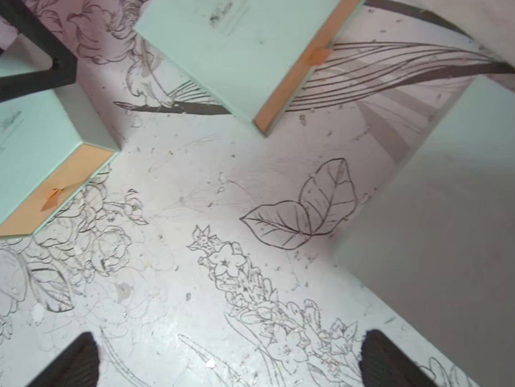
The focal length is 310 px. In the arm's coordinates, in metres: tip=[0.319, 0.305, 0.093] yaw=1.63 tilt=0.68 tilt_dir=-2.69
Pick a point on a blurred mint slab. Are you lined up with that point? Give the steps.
Blurred mint slab: pixel (508, 249)
Going straight down, the gripper lands at: (274, 295)
Offset right in the image ~ 0.094 m
Offset up in the image ~ 0.028 m
Image right, in the arm's axes = (cos(yaw), sin(yaw)) = (cos(1.63), sin(1.63)) = (-0.059, 0.998)
Image up, in the arm's axes = (-sin(yaw), cos(yaw)) = (-0.998, -0.059)
Move = offset right * image right + offset up * image up = 0.094 * (-0.059, 0.998) + 0.028 * (-0.998, -0.059) = (-0.033, 0.092) m
Target = tip + move = (0.319, 0.305) + (-0.033, 0.092) = (0.286, 0.397) m
Length of the move = sqrt((-0.033)**2 + 0.092**2) = 0.098 m
Lined up (within 0.02 m)? 0.098 >= 0.02, so no
